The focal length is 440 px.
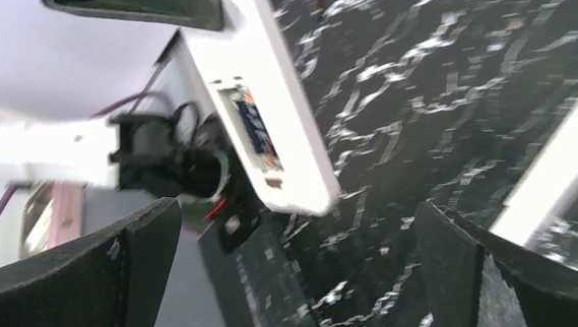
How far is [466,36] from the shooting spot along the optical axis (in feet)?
1.23

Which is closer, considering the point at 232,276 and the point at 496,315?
the point at 496,315

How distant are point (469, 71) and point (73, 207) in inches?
31.49

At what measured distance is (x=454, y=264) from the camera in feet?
0.35

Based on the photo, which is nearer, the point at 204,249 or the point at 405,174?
the point at 405,174

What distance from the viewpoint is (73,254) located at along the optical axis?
3.83 inches

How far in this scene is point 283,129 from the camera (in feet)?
0.63

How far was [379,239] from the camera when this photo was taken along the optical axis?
395 mm

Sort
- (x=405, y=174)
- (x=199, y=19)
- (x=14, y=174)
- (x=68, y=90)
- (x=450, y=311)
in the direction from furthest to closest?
(x=68, y=90)
(x=14, y=174)
(x=405, y=174)
(x=199, y=19)
(x=450, y=311)

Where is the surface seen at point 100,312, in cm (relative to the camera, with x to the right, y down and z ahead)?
(-4.1, 3.2, 9.8)

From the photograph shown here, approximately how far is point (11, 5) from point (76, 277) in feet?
2.29

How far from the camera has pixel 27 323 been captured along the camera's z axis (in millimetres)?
74

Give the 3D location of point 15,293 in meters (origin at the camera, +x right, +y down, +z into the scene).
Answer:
(-0.044, 0.021, 0.073)

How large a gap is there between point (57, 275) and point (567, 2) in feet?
1.23

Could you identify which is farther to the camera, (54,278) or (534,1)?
(534,1)

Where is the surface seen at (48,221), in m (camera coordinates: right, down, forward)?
(-0.471, 0.114, 0.895)

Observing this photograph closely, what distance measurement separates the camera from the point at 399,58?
42.1 cm

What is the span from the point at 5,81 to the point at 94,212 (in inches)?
11.03

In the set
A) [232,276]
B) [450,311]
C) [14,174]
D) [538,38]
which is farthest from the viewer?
[232,276]

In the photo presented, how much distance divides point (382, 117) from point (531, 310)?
1.188 feet

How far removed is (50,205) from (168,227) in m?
0.88

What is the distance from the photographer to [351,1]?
48.6 cm

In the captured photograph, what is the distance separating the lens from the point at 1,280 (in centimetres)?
8.2
